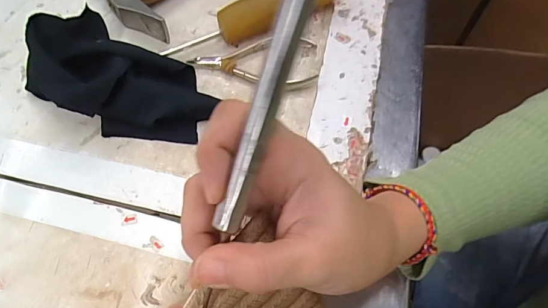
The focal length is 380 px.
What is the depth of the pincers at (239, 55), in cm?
30.1
